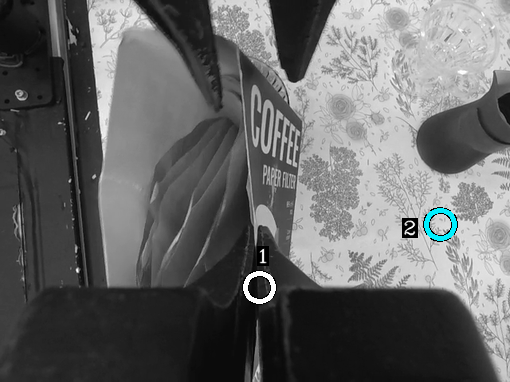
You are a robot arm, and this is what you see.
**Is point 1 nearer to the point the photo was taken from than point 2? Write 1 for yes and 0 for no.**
1

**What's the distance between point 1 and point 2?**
44 cm

